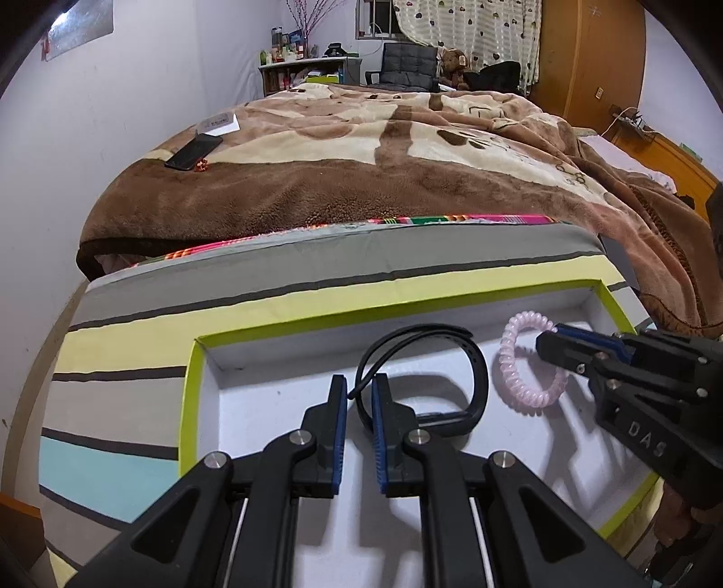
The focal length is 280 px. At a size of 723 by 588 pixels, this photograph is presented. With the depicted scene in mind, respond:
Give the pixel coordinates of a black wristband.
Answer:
[470,375]

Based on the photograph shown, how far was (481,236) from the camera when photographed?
0.221m

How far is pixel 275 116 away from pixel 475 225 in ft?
2.413

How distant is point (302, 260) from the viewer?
7.82 inches

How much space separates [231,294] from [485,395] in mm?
171

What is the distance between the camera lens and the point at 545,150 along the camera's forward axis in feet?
2.090

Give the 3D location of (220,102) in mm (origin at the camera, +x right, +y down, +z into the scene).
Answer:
(-926, -1402, 1309)

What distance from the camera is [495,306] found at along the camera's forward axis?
0.150 meters

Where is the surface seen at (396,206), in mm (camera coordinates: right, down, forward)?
(53, -141, 358)

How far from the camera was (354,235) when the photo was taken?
0.214 meters

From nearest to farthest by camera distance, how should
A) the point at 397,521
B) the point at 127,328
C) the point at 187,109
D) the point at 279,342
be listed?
the point at 397,521, the point at 279,342, the point at 127,328, the point at 187,109

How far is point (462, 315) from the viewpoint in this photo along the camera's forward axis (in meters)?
0.149

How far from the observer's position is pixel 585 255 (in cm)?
22.0

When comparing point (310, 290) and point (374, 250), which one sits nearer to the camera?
point (310, 290)

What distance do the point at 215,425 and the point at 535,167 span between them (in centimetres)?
74.4

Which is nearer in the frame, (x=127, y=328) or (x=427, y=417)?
(x=427, y=417)

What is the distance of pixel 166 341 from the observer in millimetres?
157

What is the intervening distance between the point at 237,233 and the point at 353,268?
0.265 metres
